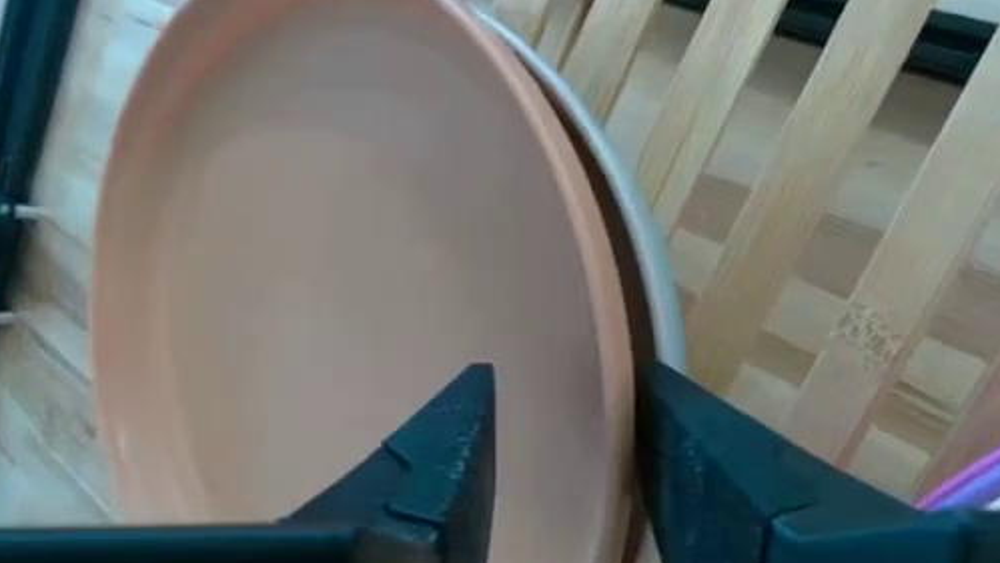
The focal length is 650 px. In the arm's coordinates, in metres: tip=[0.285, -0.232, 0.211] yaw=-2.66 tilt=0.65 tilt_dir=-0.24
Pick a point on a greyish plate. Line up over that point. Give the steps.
Greyish plate: pixel (650, 299)
Where the gripper would land: (593, 385)
Gap right in the picture ≈ 0.012 m
Gap up in the picture ≈ 0.015 m
Picture right, in the arm's axes = (cos(yaw), sin(yaw)) = (cos(-2.66), sin(-2.66)) = (-0.886, -0.463)
Picture up, in the arm's axes = (-sin(yaw), cos(yaw)) = (0.463, -0.886)
Move = gap right × picture right + gap up × picture up = 0.012 × (-0.886, -0.463) + 0.015 × (0.463, -0.886) = (-0.004, -0.019) m
Target = tip + move = (0.285, -0.232) + (-0.004, -0.019) = (0.281, -0.251) m
Length of the move = √((-0.004)² + (-0.019)²) = 0.019 m
Lined up before moving (within 0.02 m)? 0.019 < 0.02, so yes
